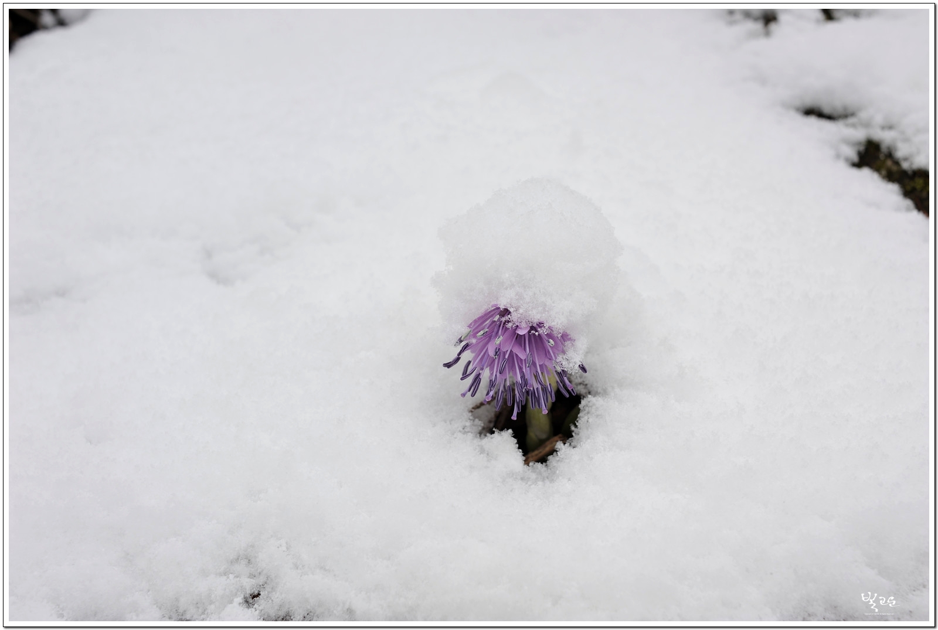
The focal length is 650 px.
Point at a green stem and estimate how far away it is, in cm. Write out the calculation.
Position in the image: (539, 423)
Edges: (530, 452), (551, 374)
Apparent size = sqrt((551 - 530)^2 + (452 - 374)^2) = 81 px
Actual size: about 2.9 cm
Depth = focal length * actual size / apparent size = 650 * 2.9 / 81 = 23.3 cm
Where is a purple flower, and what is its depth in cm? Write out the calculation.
Position in the image: (514, 360)
Edges: (459, 337), (574, 390)
Apparent size = sqrt((574 - 459)^2 + (390 - 337)^2) = 127 px
Actual size: about 3.9 cm
Depth = focal length * actual size / apparent size = 650 * 3.9 / 127 = 20.0 cm
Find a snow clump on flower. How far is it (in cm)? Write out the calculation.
Position in the image: (531, 265)
Edges: (447, 258), (619, 273)
Apparent size = sqrt((619 - 447)^2 + (273 - 258)^2) = 173 px
Actual size: about 5.1 cm
Depth = focal length * actual size / apparent size = 650 * 5.1 / 173 = 19.2 cm
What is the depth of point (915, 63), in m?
0.35
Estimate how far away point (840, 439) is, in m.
0.22
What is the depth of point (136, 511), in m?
0.21
